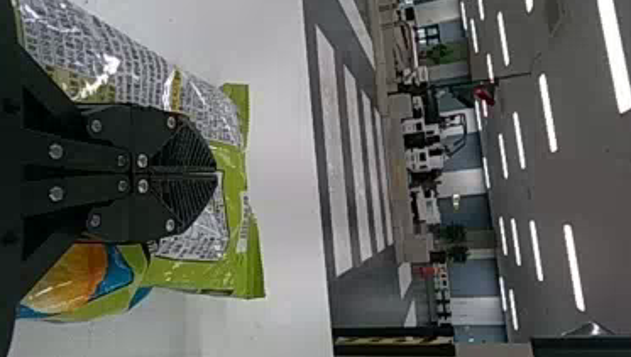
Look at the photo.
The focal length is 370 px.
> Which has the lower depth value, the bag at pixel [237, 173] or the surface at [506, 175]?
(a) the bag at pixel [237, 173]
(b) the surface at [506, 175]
(a) the bag at pixel [237, 173]
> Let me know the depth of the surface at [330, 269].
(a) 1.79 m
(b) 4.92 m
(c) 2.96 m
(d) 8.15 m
(c) 2.96 m
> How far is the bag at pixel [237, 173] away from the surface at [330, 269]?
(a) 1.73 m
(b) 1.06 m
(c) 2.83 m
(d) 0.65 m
(c) 2.83 m
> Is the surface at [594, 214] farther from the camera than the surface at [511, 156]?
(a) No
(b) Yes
(a) No
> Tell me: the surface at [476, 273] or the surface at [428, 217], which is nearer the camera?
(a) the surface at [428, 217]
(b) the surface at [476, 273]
(a) the surface at [428, 217]
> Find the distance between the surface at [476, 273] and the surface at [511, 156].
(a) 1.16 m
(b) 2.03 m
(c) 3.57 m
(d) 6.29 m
(d) 6.29 m
